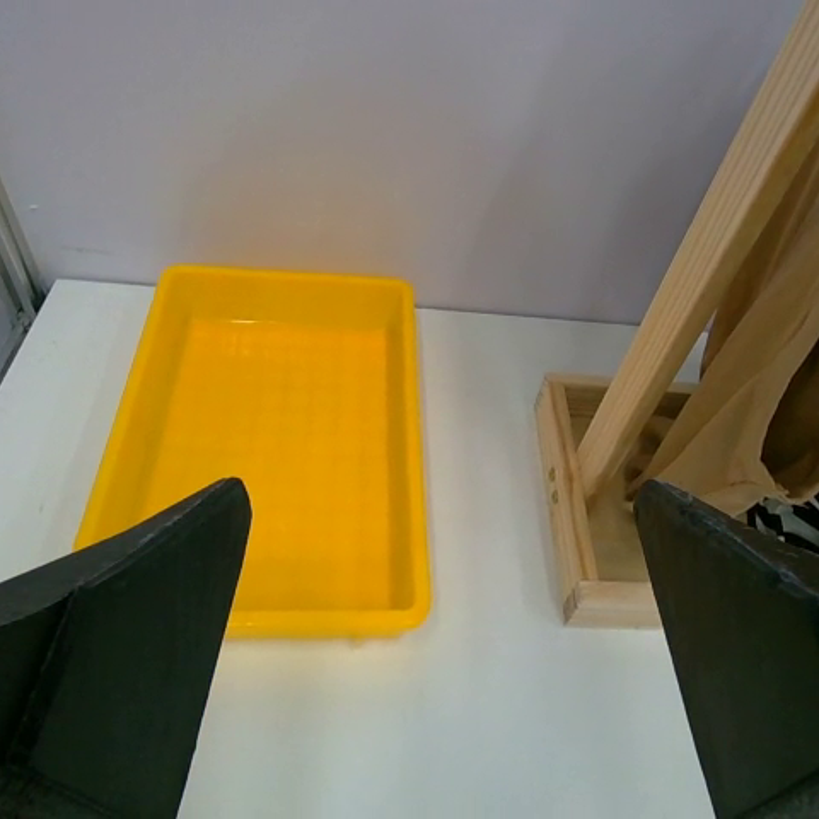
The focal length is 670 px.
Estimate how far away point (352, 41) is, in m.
0.533
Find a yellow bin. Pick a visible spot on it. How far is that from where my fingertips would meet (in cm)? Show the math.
Where the fingertips would meet: at (447, 502), depth ~ 14.9 cm
Yellow bin: at (273, 379), depth ~ 65.3 cm
Forward = object depth - fingertip depth = 65.3 - 14.9 = 50.4 cm
Right of the fingertips ~ -17.7 cm
Down from the fingertips ~ -5.5 cm
Straight-line distance = sqrt(forward**2 + right**2 + down**2) = sqrt(50.4**2 + (-17.7)**2 + (-5.5)**2) = 53.7 cm
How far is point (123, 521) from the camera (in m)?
0.508
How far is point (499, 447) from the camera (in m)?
0.643
